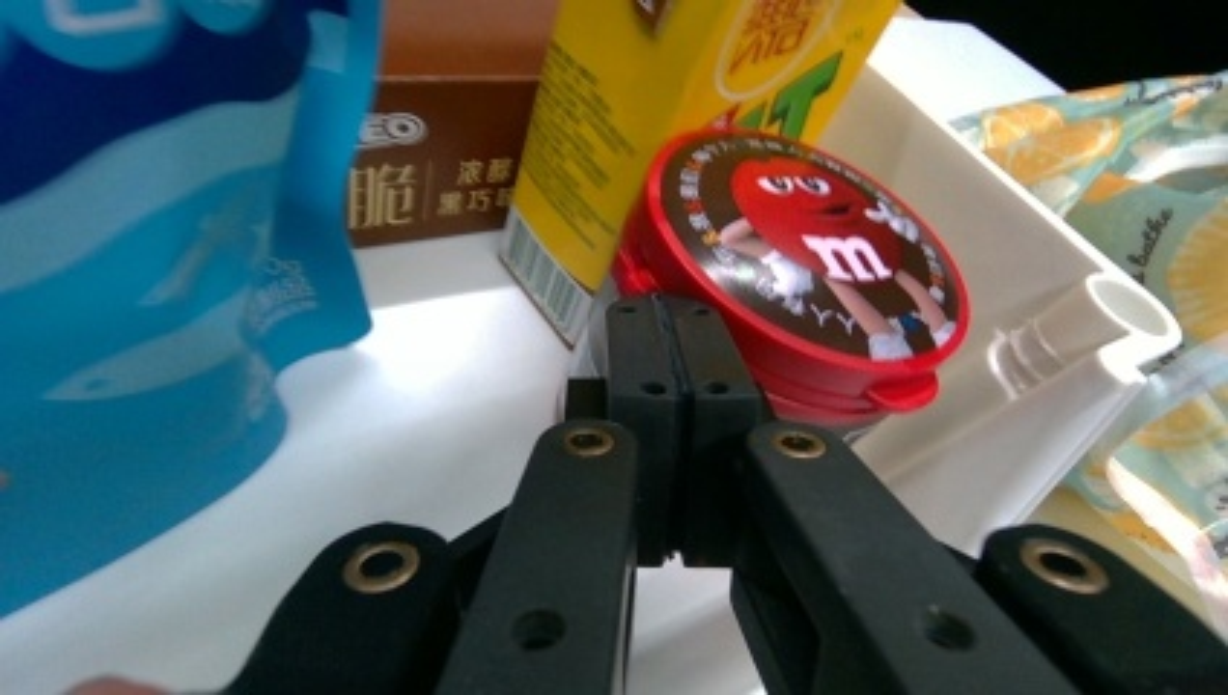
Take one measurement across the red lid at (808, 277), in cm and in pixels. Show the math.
Physical size ≈ 5.5 cm
Endpoints: (653, 167), (934, 367)
Size in pixels = √((934 − 653)² + (367 − 167)²) = 345 px
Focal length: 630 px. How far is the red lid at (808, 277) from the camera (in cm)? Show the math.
Depth = focal length × physical size ÷ size in pixels = 630 × 5.5 ÷ 345 = 10.0 cm
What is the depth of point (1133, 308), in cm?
12.3
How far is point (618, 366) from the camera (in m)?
0.08
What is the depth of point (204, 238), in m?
0.09
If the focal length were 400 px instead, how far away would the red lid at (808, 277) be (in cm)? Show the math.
Depth = focal length × physical size ÷ size in pixels = 400 × 5.5 ÷ 345 = 6.4 cm
